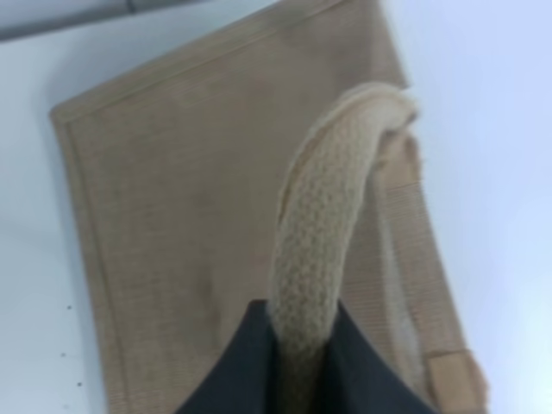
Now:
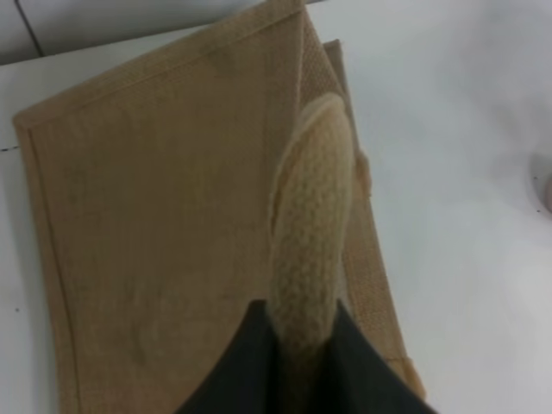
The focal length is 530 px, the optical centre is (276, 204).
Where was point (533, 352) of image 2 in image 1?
out of view
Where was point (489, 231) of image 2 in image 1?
out of view
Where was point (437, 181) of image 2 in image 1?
out of view
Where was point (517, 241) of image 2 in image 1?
out of view
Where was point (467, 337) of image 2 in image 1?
out of view
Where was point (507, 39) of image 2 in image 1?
out of view
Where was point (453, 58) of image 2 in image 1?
out of view
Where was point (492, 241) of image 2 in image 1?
out of view
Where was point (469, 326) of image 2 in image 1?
out of view
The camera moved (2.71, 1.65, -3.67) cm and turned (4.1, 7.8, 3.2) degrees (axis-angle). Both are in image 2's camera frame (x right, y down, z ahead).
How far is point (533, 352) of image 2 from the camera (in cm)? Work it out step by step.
Match in image 1: out of view, so can't triangulate
Depth ≈ 30.7 cm
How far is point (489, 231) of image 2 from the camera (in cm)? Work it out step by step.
Match in image 1: out of view, so can't triangulate
Depth ≈ 32.0 cm
